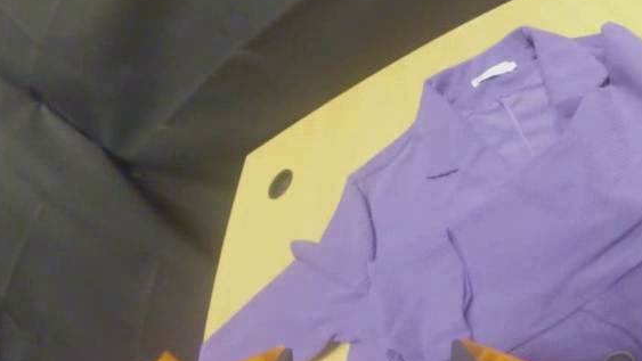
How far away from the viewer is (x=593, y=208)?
18.3 cm

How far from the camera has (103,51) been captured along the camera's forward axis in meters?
0.572

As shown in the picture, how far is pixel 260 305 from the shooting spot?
43.0cm

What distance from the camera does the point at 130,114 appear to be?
0.710 m

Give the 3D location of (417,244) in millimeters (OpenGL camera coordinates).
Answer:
(84, -64, -309)

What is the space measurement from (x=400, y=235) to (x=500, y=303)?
135 millimetres

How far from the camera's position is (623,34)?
21.6 centimetres

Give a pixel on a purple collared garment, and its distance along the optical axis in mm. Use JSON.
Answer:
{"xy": [563, 220], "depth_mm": 199}

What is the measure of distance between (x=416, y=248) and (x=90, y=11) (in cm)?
67.4

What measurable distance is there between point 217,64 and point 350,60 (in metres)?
0.227

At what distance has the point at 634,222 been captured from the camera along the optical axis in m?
0.160

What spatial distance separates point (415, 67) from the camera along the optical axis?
498 mm

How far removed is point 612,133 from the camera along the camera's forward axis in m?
0.203

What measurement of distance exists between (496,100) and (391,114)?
0.532ft

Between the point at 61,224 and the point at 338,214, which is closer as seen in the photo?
the point at 338,214

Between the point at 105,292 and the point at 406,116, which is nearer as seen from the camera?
the point at 406,116

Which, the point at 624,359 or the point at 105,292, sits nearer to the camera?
the point at 624,359

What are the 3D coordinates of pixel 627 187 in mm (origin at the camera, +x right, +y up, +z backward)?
(194, -5, -174)
